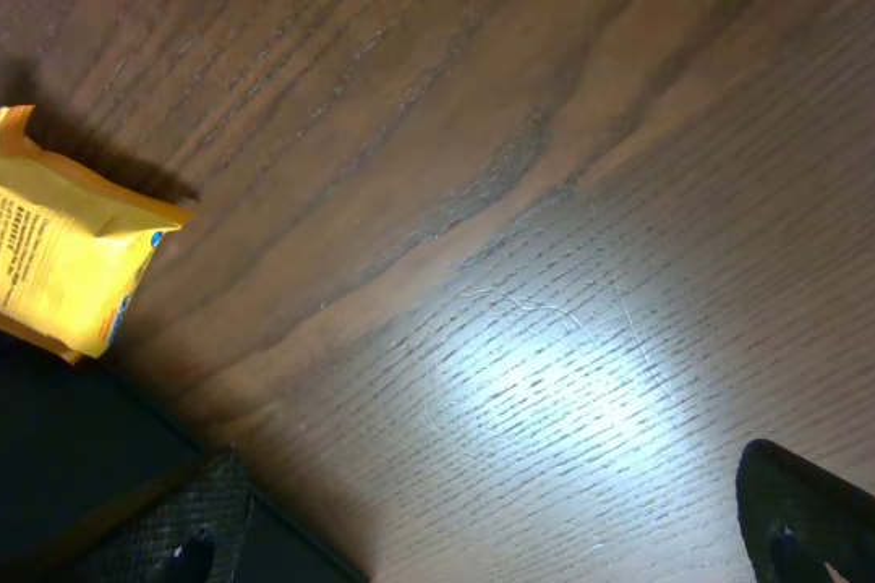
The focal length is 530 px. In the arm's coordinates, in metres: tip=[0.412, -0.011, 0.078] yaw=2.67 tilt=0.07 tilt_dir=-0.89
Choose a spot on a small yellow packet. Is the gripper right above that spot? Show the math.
Small yellow packet: at (65, 229)
Going straight down, the gripper lands at: (502, 288)
Error right in the image ~ -0.126 m
Error up in the image ~ 0.025 m
Image right, in the arm's axes = (cos(yaw), sin(yaw)) = (cos(2.67), sin(2.67)) = (-0.891, 0.454)
Image up, in the arm's axes = (-sin(yaw), cos(yaw)) = (-0.454, -0.891)
Move = error right * image right + error up * image up = -0.126 * (-0.891, 0.454) + 0.025 * (-0.454, -0.891) = (0.101, -0.079) m
Target = tip + move = (0.412, -0.011) + (0.101, -0.079) = (0.513, -0.090) m
Length of the move = sqrt(0.101**2 + (-0.079)**2) = 0.128 m
Lined up (within 0.02 m)? 0.128 >= 0.02, so no
